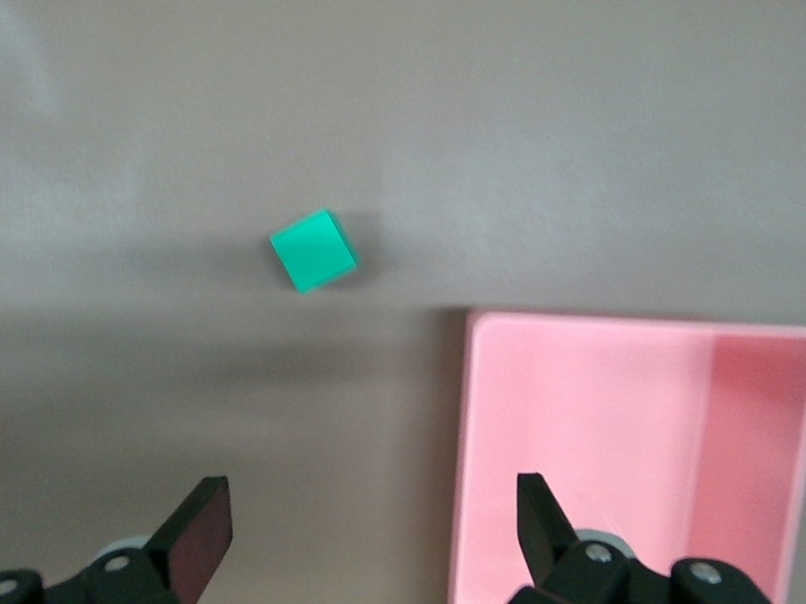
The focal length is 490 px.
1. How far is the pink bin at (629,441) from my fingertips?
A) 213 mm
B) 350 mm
B) 350 mm
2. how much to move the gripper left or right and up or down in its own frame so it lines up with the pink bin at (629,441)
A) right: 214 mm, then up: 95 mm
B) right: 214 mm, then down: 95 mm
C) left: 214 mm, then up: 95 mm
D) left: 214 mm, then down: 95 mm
B) right: 214 mm, then down: 95 mm
